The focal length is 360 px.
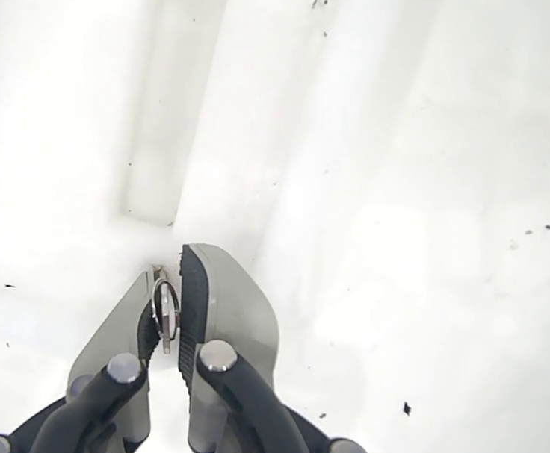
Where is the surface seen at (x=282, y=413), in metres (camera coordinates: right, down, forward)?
(0.002, 0.039, 0.073)

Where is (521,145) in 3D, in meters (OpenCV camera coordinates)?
(0.101, -0.033, 0.172)

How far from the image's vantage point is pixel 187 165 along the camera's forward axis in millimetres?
130

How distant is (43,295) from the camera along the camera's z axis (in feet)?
0.444

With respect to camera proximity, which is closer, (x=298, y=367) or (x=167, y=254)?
(x=167, y=254)

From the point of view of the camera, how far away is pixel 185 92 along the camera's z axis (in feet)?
0.407

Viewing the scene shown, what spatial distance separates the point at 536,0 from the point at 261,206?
13.3 cm

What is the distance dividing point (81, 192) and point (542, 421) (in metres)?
0.266

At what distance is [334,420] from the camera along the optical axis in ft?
0.641

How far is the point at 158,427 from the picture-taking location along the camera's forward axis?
0.184 m

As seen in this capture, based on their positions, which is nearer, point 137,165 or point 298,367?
point 137,165

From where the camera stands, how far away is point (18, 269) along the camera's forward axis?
13.1 centimetres

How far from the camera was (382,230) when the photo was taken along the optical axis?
0.173 meters

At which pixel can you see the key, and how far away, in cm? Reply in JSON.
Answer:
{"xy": [165, 318], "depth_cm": 10.8}

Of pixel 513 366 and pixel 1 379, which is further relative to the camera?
pixel 513 366

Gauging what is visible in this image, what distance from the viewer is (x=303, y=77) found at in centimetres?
12.7

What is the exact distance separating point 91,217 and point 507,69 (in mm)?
175

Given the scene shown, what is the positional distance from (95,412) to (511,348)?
0.205 metres
